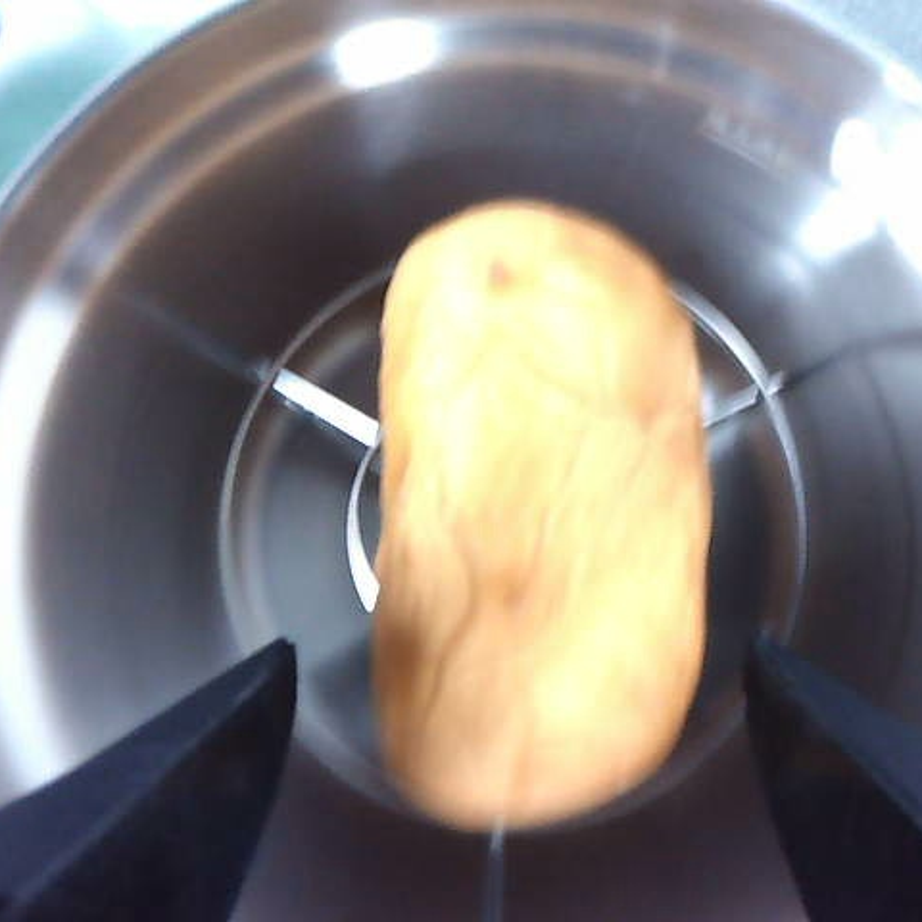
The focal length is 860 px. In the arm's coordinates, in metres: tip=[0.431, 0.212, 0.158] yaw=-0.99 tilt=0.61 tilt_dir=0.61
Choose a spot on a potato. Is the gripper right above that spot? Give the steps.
Potato: pixel (540, 579)
Where the gripper would land: (525, 665)
Error right in the image ~ 0.002 m
Error up in the image ~ 0.011 m
Image right, in the arm's axes = (cos(yaw), sin(yaw)) = (cos(-0.99), sin(-0.99)) = (0.549, -0.836)
Image up, in the arm's axes = (-sin(yaw), cos(yaw)) = (0.836, 0.549)
Move = error right * image right + error up * image up = 0.002 * (0.549, -0.836) + 0.011 * (0.836, 0.549) = (0.010, 0.004) m
New position = tip + move = (0.431, 0.212) + (0.010, 0.004) = (0.441, 0.216) m
Length of the move = sqrt(0.010**2 + 0.004**2) = 0.011 m
Lined up (within 0.02 m)? 0.011 < 0.02, so yes
